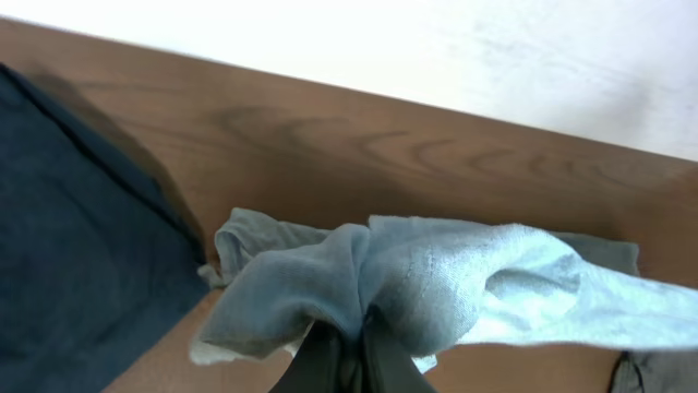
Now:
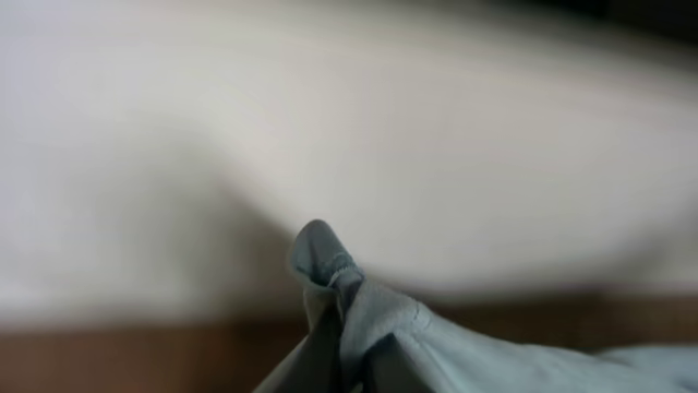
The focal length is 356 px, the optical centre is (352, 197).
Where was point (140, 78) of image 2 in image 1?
out of view
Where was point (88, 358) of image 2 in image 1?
[124, 61]
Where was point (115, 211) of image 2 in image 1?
out of view
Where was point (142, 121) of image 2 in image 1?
out of view
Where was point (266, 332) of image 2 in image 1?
[274, 79]
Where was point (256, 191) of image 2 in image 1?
out of view
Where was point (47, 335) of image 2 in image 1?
[87, 36]
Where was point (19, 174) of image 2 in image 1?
out of view
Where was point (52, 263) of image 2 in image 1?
out of view
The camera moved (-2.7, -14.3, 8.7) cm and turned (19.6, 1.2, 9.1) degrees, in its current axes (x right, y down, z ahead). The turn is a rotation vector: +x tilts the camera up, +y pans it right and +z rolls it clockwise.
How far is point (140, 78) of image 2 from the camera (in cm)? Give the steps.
Same point in image 1: out of view, so can't triangulate
Depth by eye ≈ 22.9 cm
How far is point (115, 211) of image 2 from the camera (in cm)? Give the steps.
Same point in image 1: out of view, so can't triangulate
Depth by eye ≈ 29.8 cm
